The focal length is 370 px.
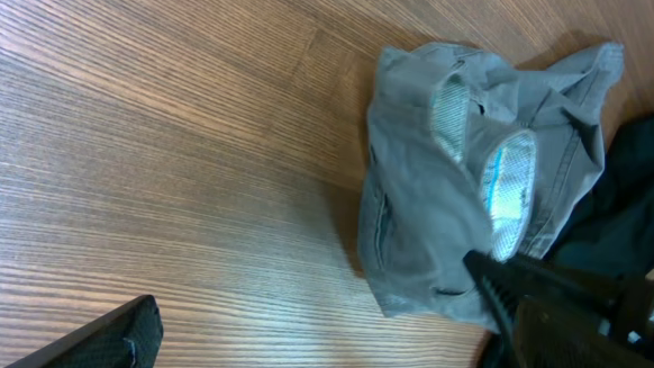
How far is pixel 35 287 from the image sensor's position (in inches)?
9.55

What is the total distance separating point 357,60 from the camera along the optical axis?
0.281 m

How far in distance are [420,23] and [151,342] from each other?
0.290 metres

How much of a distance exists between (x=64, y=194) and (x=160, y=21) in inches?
4.73

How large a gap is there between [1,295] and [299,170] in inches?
8.23

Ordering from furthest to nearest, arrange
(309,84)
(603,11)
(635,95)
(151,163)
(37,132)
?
(635,95), (603,11), (309,84), (151,163), (37,132)

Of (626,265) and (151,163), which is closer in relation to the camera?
(151,163)

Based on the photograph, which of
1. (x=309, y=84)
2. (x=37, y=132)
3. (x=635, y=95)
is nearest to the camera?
(x=37, y=132)

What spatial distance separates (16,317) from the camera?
0.802 ft

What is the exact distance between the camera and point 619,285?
19.5 cm

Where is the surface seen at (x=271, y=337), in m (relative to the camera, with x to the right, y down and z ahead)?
(-0.054, 0.148, 0.355)

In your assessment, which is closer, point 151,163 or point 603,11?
point 151,163

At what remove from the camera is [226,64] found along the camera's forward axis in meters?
0.241

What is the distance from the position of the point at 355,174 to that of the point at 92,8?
8.44 inches

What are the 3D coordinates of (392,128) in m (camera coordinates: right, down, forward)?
(0.045, -0.038, 0.248)

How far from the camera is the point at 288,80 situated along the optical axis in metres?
0.264

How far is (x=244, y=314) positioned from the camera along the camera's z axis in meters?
0.329

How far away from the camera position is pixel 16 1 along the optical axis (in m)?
0.187

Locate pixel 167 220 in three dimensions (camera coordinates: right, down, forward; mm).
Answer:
(-113, 26, 264)

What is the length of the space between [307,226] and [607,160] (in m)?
0.471

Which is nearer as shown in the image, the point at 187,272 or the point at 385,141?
the point at 385,141

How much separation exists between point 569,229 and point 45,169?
24.52 inches

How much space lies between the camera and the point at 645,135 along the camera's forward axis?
476 millimetres
